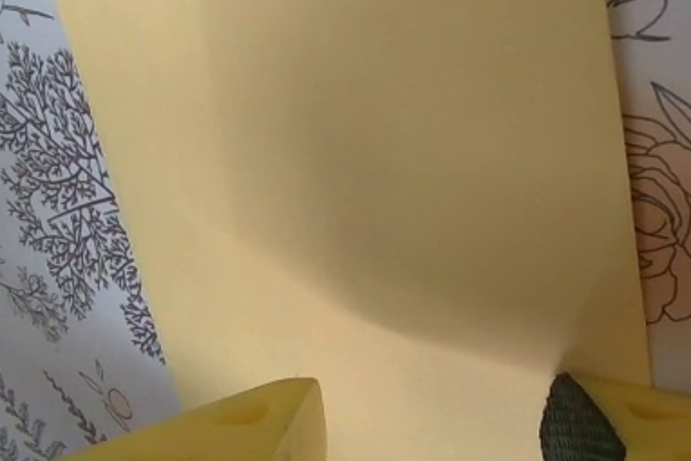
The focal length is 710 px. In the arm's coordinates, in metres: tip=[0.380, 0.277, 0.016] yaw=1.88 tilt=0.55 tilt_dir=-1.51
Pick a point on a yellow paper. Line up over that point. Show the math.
Yellow paper: at (359, 123)
Going straight down, the gripper lands at: (470, 383)
Gap right in the image ≈ -0.015 m
Gap up in the image ≈ 0.035 m
Image right, in the arm's axes = (cos(yaw), sin(yaw)) = (cos(1.88), sin(1.88)) = (-0.304, 0.953)
Image up, in the arm's axes = (-sin(yaw), cos(yaw)) = (-0.953, -0.304)
Move = gap right × image right + gap up × image up = -0.015 × (-0.304, 0.953) + 0.035 × (-0.953, -0.304) = (-0.029, -0.025) m
New position = tip + move = (0.380, 0.277) + (-0.029, -0.025) = (0.351, 0.252) m
Length of the move = √((-0.029)² + (-0.025)²) = 0.038 m
Lined up already (within 0.02 m)? 0.038 ≥ 0.02, so no
